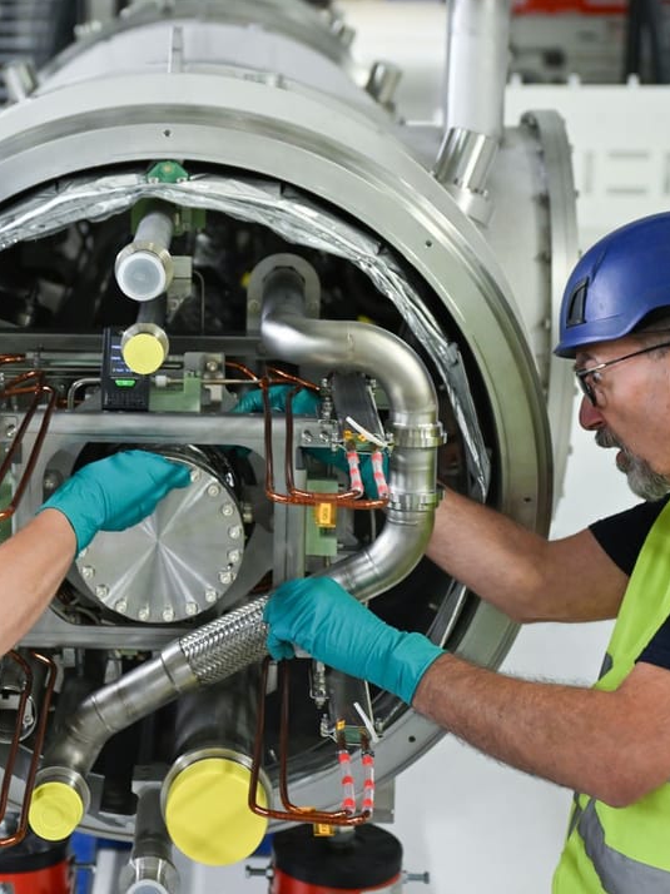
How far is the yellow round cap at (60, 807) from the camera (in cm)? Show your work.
Opposite edges: (57, 780), (57, 841)
Physical span ≈ 6.6 cm
Apparent span = 841 − 780 = 61 px
Focal length ≈ 1630 px
Distance from the camera = focal length × physical span ÷ apparent span = 1630 × 6.6 ÷ 61 = 176.4 cm
